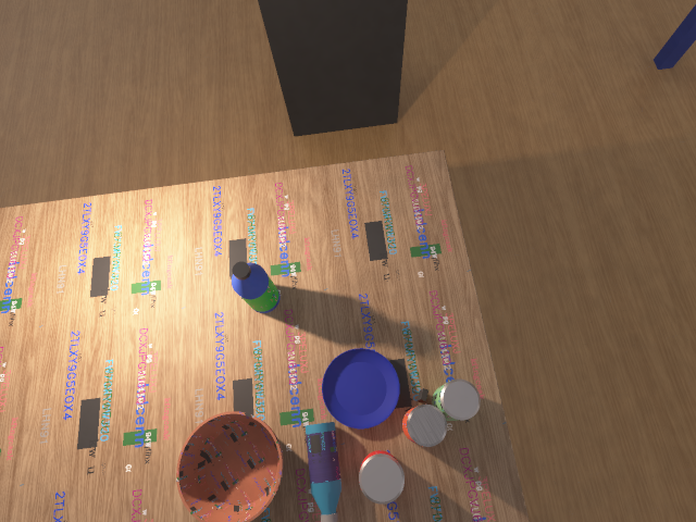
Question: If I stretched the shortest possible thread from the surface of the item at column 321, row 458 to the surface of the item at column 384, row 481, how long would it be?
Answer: 3 cm

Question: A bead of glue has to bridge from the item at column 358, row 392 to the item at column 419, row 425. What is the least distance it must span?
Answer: 2 cm

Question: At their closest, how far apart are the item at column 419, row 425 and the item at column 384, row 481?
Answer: 4 cm

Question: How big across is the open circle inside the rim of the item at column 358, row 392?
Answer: 15 cm

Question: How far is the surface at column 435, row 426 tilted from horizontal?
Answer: 0 deg

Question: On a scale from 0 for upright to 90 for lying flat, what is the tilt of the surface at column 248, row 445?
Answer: 90 deg

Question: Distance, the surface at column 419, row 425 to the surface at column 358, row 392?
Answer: 17 cm

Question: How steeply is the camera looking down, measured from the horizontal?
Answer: 70 deg

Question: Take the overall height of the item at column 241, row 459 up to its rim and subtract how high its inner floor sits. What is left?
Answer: 8 cm

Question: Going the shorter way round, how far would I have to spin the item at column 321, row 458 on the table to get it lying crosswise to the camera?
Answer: 83 deg

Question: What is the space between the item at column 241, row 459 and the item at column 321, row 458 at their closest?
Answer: 4 cm

